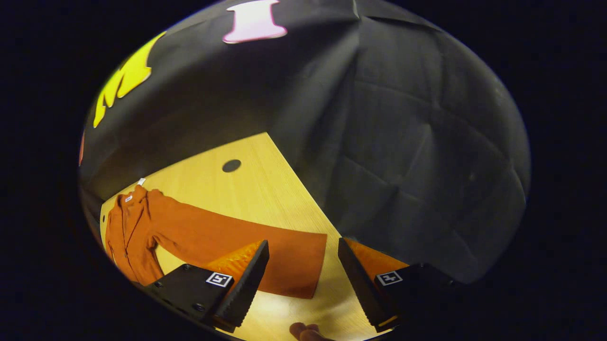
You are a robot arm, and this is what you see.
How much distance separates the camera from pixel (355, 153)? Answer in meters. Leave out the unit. 0.567
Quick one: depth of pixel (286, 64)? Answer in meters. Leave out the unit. 0.342
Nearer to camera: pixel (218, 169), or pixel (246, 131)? pixel (218, 169)
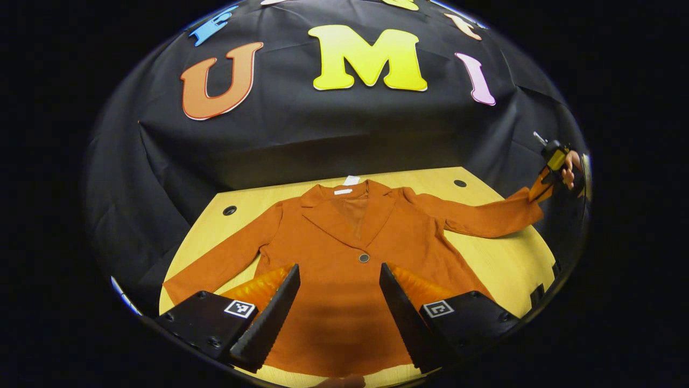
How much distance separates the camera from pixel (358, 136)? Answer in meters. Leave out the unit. 0.471
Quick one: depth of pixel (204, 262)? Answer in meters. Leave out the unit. 0.290
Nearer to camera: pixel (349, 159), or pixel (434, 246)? pixel (434, 246)
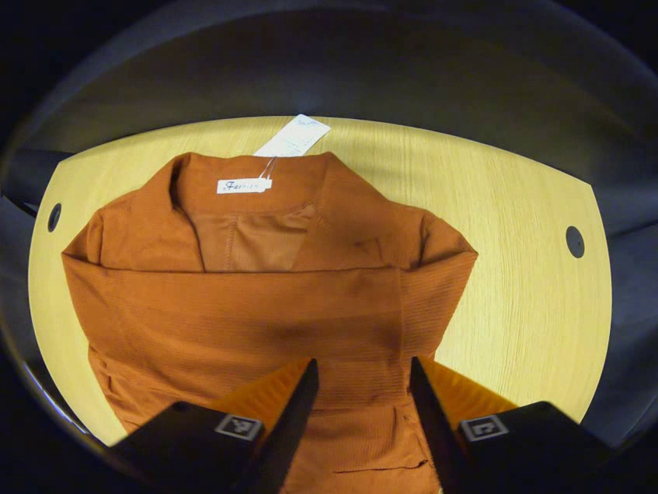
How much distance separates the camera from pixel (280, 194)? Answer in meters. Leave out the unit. 0.267
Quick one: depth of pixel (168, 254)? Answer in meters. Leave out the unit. 0.223
